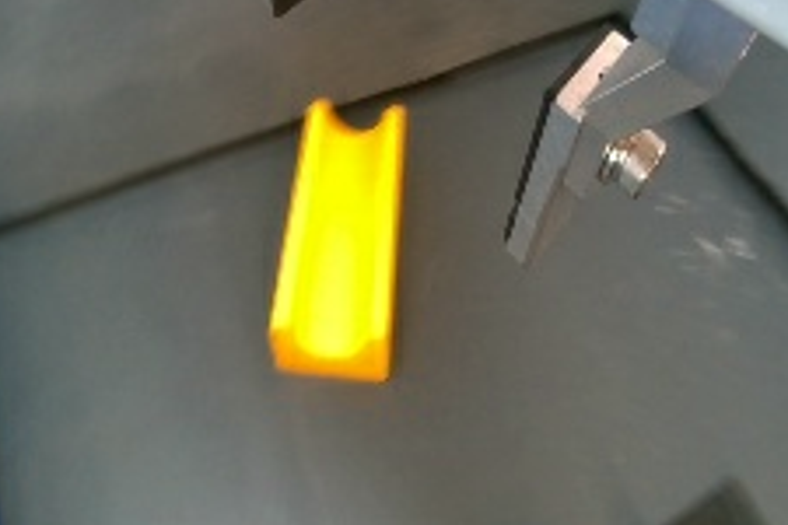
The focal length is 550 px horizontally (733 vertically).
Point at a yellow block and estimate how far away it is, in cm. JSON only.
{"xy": [334, 309], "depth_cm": 23.7}
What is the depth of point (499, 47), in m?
0.330
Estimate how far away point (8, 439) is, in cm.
22.7
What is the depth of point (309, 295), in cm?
23.9
